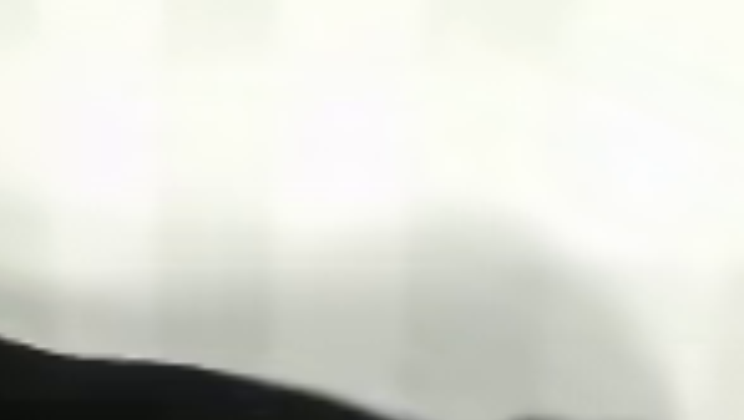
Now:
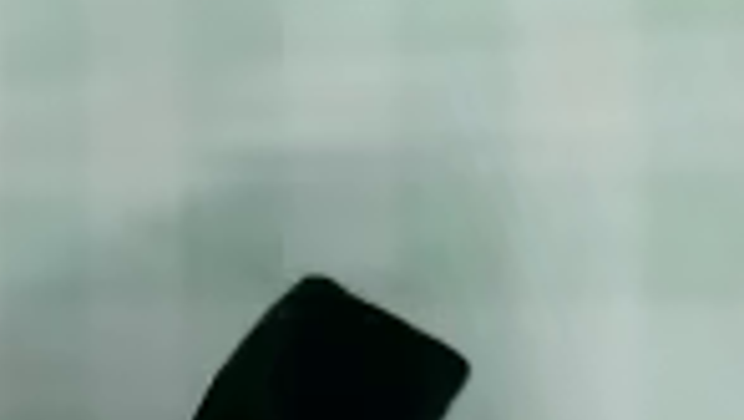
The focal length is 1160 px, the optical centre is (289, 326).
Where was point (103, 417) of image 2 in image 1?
[268, 235]
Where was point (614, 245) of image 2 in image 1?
out of view
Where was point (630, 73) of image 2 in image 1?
out of view
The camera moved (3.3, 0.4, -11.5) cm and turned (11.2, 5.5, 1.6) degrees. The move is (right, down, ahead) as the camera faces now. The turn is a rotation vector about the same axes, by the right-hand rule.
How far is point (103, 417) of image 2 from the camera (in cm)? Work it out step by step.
Match in image 1: (268, 235)
Lens distortion: small
Without the rotation = (268, 235) rotated by (-11.2, -5.5, -1.6) degrees = (156, 465)
Parallax in x = 156 - 103 = 53 px
Pixels from centre = 156 - 289 = -133 px
Depth = (focal length × move right - pixels from centre × move ahead) / parallax = (1160 × 3.3 - (-133) × (-11.5)) / 53 = (3828 - 1529.5) / 53 = 2298.5 / 53 = 43.4 cm
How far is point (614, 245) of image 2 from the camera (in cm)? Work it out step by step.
Match in image 1: out of view, so can't triangulate
Estimated depth ≈ 36.3 cm
